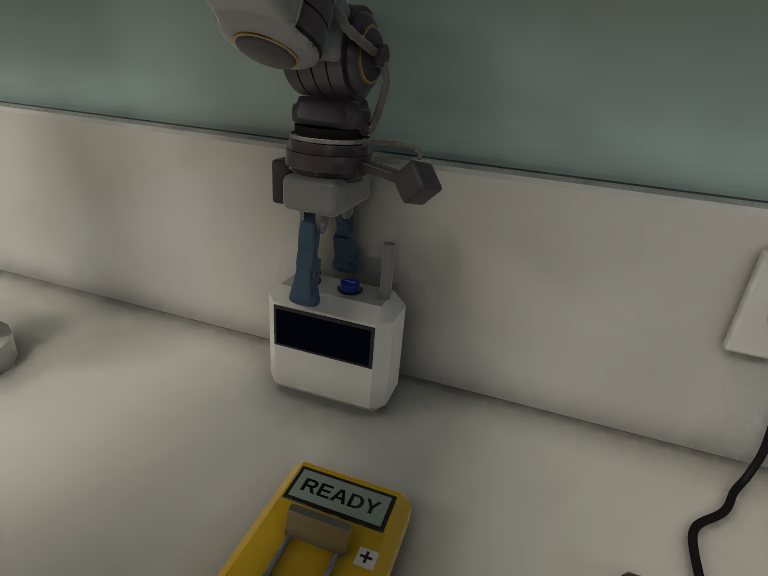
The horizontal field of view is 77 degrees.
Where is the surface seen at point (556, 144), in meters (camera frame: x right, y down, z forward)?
(0.144, -0.120, 0.404)

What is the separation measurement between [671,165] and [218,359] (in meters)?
0.456

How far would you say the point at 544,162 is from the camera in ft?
1.352

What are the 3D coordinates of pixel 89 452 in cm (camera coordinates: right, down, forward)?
(-23.2, 13.0, 38.2)

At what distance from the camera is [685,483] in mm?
399

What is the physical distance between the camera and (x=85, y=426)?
1.336 feet

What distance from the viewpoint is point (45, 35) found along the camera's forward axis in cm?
53.0

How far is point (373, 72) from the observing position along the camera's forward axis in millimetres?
349

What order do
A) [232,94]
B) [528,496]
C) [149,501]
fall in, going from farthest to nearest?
[232,94], [528,496], [149,501]

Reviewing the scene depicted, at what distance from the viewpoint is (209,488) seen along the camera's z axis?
0.359 m

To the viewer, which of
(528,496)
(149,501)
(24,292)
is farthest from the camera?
(24,292)

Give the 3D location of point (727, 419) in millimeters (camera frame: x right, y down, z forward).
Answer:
(293, 112, 414)

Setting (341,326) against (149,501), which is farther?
(341,326)

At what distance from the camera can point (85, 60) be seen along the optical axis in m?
0.525

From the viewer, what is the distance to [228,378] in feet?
1.584

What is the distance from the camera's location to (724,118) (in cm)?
36.0

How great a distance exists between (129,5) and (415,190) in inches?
14.94

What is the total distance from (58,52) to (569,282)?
58.8 cm

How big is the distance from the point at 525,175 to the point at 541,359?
16.9 cm

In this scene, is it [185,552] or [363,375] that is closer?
[185,552]

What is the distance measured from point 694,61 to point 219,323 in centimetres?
51.3

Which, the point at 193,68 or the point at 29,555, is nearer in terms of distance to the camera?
the point at 29,555

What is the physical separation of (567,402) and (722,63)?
29.9 centimetres
